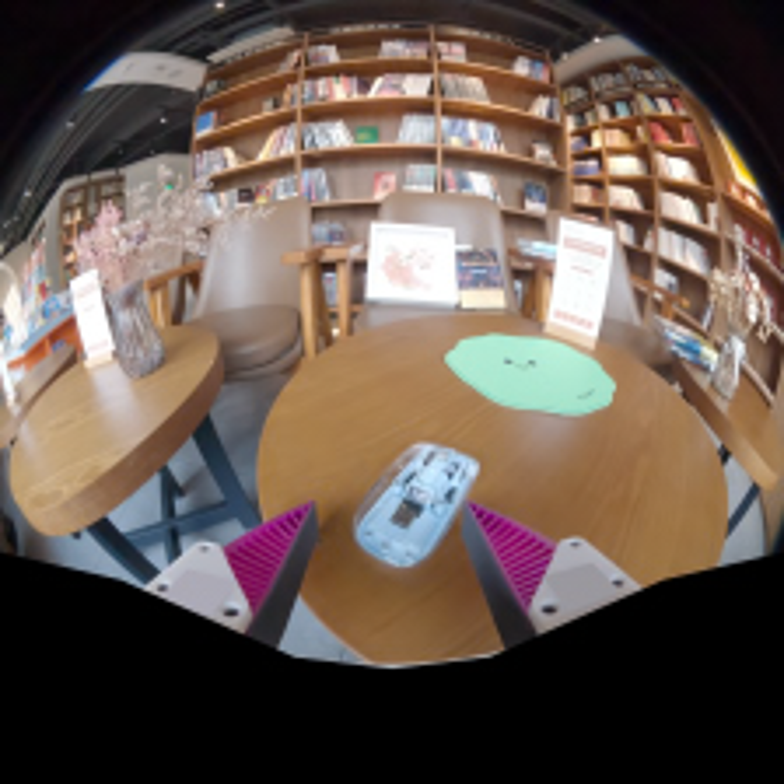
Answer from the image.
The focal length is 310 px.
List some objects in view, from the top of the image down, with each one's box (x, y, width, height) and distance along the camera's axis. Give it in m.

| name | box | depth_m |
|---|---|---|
| book | [354, 126, 24, 18] | 1.509 |
| book | [402, 164, 36, 28] | 1.552 |
| book | [374, 172, 22, 28] | 1.742 |
| book | [522, 182, 24, 32] | 1.628 |
| brown leather chair | [354, 192, 164, 140] | 0.975 |
| brown leather chair | [189, 196, 123, 182] | 1.020 |
| brown leather chair | [546, 210, 126, 172] | 0.920 |
| white sign card | [546, 220, 66, 130] | 0.421 |
| white sign card | [364, 220, 94, 88] | 0.953 |
| book | [455, 245, 53, 63] | 0.944 |
| green placemat | [444, 332, 172, 84] | 0.377 |

